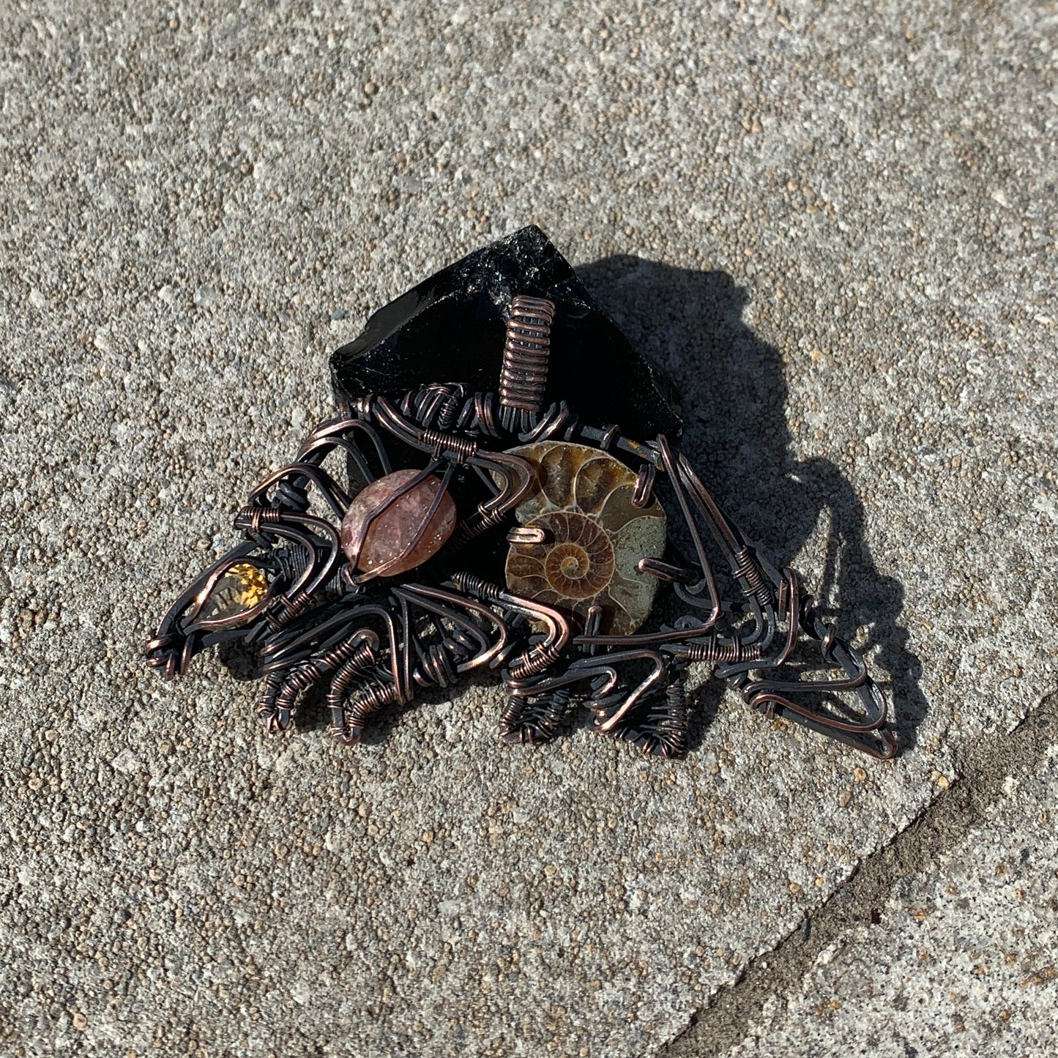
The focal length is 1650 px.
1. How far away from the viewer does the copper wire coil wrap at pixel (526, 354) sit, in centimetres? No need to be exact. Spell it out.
Twenty-one centimetres.
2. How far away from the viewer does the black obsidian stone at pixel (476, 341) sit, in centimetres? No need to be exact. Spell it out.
Twenty-one centimetres.
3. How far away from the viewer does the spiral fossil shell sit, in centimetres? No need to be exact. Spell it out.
Twenty-one centimetres.
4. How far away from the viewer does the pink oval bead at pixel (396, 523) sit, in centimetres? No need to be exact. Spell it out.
Twenty centimetres.
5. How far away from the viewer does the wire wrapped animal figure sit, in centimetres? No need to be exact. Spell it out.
Twenty-one centimetres.
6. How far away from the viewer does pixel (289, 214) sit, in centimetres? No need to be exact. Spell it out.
Twenty-three centimetres.
